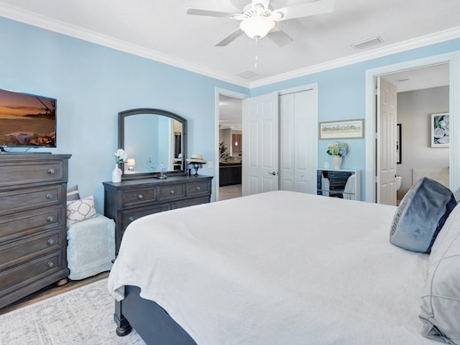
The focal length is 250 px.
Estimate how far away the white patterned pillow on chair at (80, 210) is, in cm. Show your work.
Edges: (66, 214), (95, 206)
Real size ≈ 30.1 cm
Apparent size = sqrt((95 - 66)^2 + (214 - 206)^2) = 30 px
Distance from the camera = focal length * real size / apparent size = 250 * 30.1 / 30 = 250.8 cm
